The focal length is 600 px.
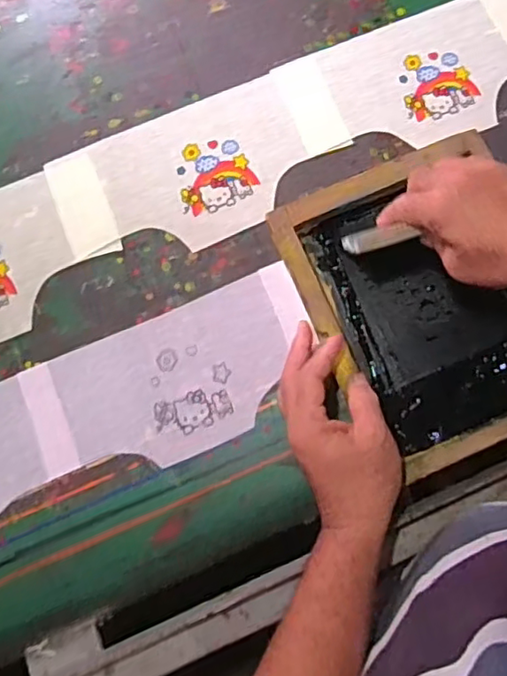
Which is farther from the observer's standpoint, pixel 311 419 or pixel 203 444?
pixel 203 444

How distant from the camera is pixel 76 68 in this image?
2.106 feet

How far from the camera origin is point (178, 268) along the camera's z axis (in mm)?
608

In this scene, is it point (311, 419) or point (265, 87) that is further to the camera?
point (265, 87)

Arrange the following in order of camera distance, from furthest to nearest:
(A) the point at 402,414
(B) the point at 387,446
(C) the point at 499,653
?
(A) the point at 402,414
(B) the point at 387,446
(C) the point at 499,653

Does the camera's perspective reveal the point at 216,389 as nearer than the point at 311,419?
No

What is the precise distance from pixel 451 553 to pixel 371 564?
2.35 inches

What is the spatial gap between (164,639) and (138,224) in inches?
14.83

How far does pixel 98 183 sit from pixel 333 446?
35.8 cm

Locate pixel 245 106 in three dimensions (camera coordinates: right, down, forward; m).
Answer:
(-0.008, -0.248, 0.614)

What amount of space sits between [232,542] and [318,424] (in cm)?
15.8

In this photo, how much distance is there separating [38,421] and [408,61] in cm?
52.0

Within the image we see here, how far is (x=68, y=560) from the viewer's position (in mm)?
592

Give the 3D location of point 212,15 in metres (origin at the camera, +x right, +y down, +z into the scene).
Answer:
(-0.045, -0.361, 0.631)

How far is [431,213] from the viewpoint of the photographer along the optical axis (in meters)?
0.44

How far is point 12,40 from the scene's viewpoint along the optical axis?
2.153 feet

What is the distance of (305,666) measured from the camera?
17.59 inches

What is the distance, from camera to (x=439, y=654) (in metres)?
0.38

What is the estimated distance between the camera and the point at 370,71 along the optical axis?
60.4cm

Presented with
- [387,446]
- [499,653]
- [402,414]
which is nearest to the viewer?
[499,653]

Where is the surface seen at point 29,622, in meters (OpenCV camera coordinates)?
(-0.191, 0.240, 0.590)

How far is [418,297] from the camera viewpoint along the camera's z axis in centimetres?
57.6

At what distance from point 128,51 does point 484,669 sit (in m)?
0.62
